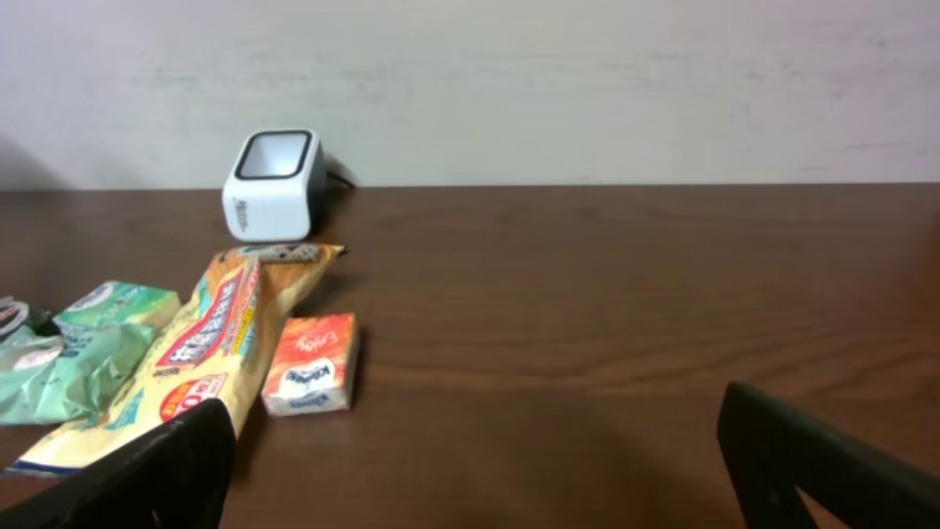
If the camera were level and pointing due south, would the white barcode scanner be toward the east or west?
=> East.
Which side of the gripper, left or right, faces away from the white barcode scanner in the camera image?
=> Right.
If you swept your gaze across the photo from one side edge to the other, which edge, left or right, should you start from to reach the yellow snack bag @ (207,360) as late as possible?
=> Right.
